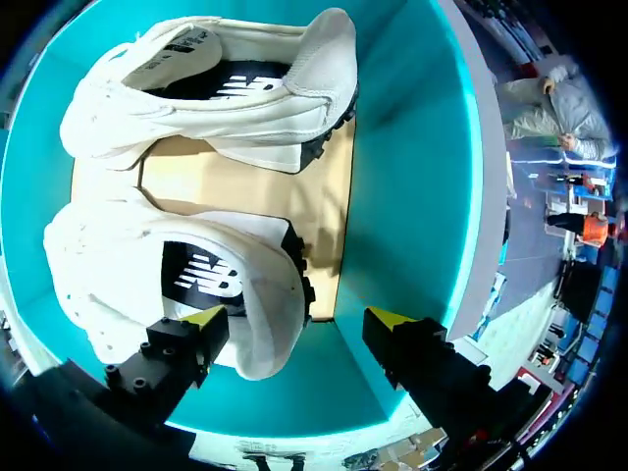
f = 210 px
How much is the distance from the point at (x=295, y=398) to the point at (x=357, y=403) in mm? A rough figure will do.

approximately 39 millimeters

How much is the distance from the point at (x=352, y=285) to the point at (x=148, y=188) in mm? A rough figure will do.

approximately 211 millimeters

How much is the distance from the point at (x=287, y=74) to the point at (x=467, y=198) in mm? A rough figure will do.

approximately 89 millimeters

